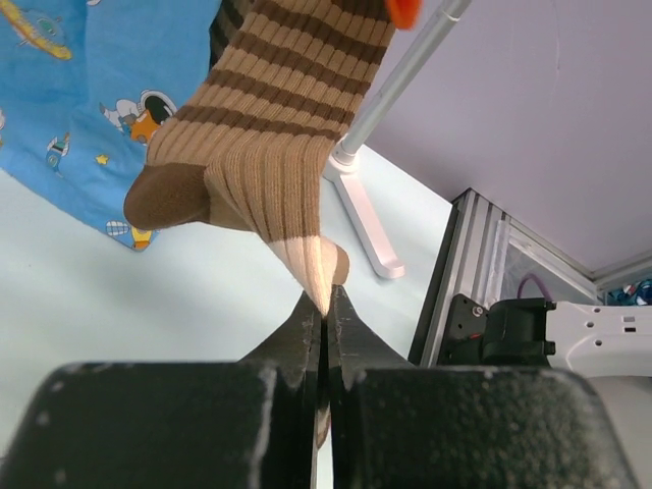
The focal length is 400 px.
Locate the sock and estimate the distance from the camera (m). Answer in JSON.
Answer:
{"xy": [276, 113], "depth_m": 0.138}

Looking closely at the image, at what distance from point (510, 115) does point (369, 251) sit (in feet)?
0.914

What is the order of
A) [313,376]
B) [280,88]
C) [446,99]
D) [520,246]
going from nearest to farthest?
[313,376] → [280,88] → [446,99] → [520,246]

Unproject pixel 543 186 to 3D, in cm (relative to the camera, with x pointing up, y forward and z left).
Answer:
(9.1, 61.5, -34.0)

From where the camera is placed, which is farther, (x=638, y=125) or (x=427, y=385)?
(x=638, y=125)

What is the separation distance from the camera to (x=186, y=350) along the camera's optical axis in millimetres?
385

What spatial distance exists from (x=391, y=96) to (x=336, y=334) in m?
0.410

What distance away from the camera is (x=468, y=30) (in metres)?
0.488

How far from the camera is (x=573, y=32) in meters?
0.444

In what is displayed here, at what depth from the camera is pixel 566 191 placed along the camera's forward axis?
603 millimetres

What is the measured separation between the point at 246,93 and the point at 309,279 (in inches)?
2.91

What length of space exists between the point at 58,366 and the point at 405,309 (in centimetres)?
38.0

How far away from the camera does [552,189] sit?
61.2 centimetres

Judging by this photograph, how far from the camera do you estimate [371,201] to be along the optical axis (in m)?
0.572

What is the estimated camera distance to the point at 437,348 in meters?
0.502

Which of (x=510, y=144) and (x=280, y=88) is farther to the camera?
(x=510, y=144)

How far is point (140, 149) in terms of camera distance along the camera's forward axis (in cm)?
36.3

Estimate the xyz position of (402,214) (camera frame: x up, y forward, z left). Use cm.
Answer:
(4.6, 58.8, -11.2)

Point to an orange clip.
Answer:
(406, 11)
